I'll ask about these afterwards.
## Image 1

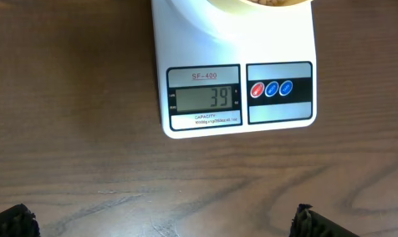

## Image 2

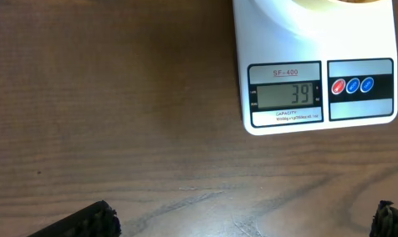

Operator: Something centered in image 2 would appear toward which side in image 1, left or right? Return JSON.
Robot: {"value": "left"}
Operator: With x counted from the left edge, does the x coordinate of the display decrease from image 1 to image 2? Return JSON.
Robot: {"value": "no"}
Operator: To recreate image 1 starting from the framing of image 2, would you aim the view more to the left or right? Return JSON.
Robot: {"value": "right"}
